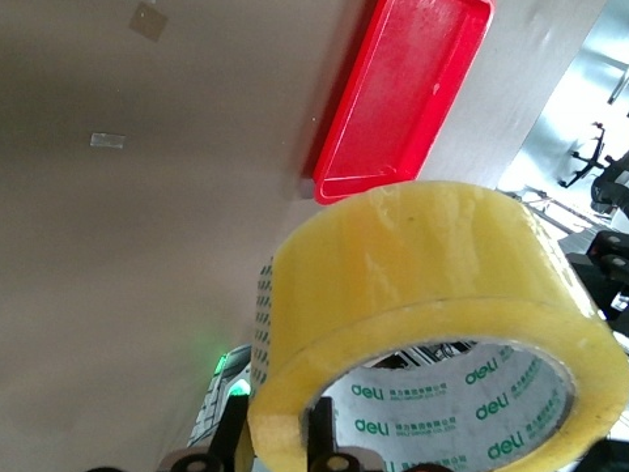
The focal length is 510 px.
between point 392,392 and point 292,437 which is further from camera Point 392,392.
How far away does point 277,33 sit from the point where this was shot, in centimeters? 54.4 cm.
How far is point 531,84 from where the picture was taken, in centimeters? 113.7 cm.
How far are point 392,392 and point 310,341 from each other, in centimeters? 9.4 cm.
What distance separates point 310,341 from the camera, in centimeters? 12.1 cm.
